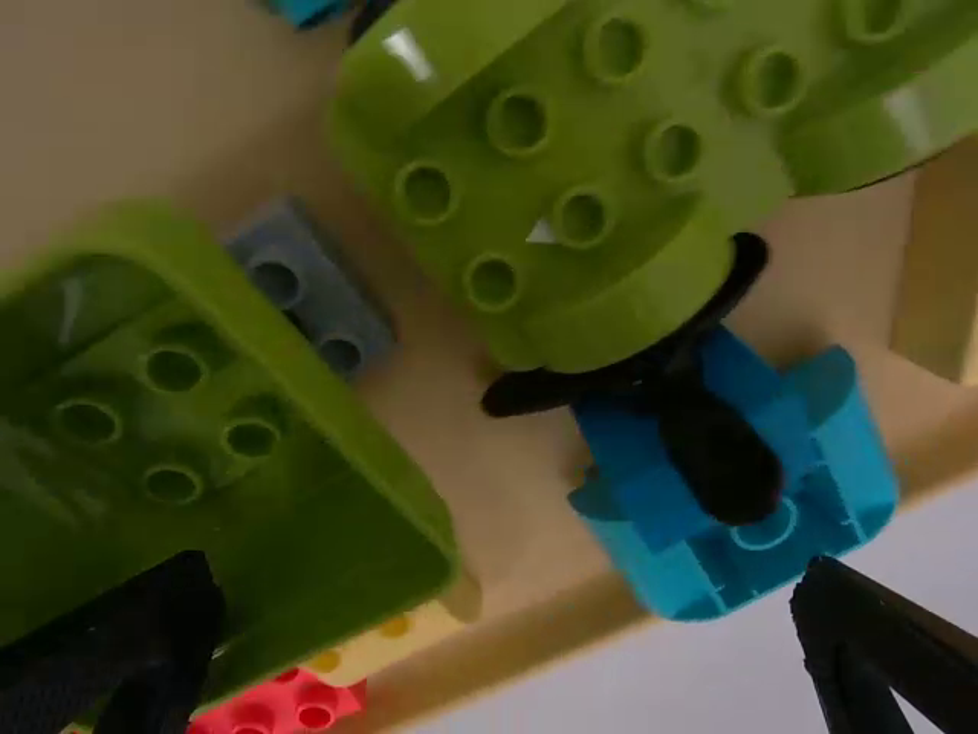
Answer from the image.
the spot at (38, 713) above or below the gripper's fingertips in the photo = below
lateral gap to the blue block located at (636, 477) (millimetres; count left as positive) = -21
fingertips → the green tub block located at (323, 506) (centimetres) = 3.5
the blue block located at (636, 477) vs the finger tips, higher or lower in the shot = higher
